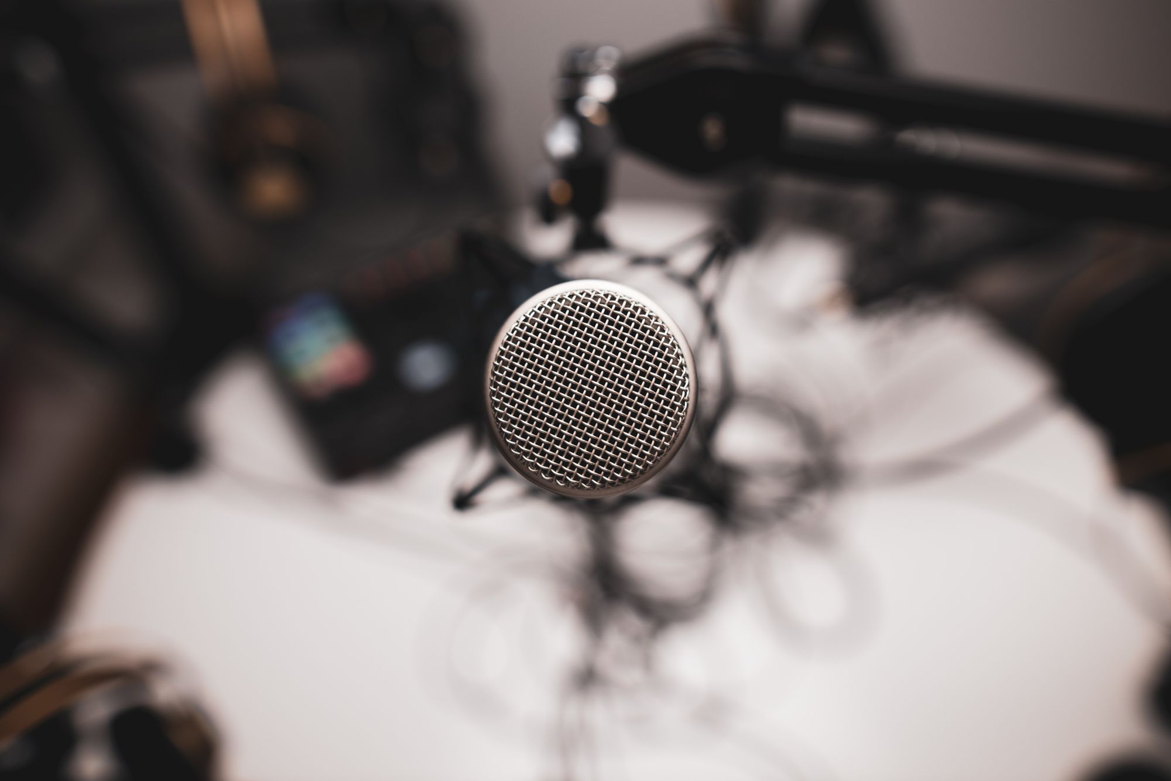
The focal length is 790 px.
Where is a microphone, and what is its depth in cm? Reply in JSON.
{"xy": [590, 389], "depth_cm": 18.2}
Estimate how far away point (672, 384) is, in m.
0.182
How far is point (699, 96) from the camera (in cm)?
22.4
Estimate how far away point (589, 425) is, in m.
0.182
